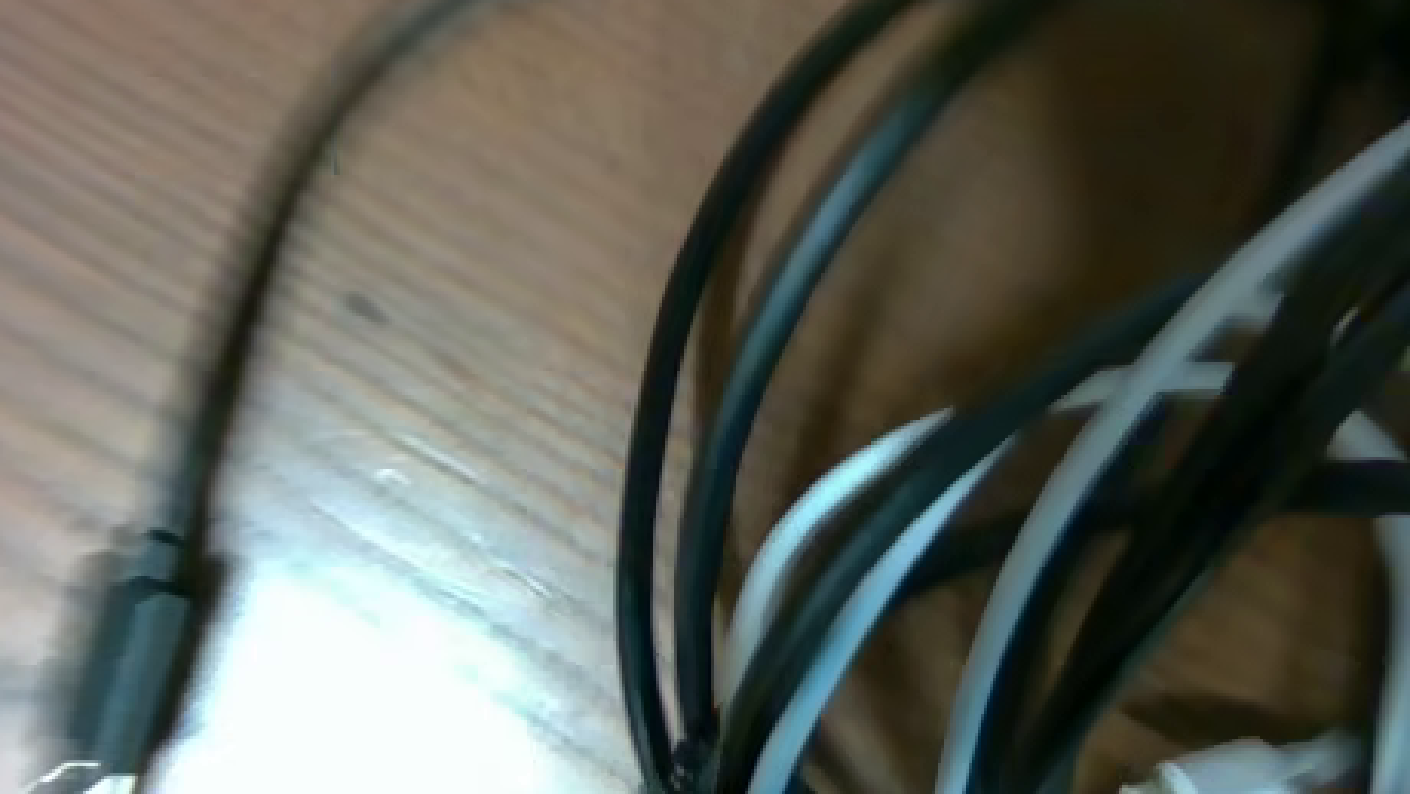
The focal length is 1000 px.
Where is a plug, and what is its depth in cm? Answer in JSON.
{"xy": [148, 602], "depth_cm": 13.5}
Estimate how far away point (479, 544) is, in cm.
13.8
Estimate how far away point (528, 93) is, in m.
0.13
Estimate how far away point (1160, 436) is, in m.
0.13
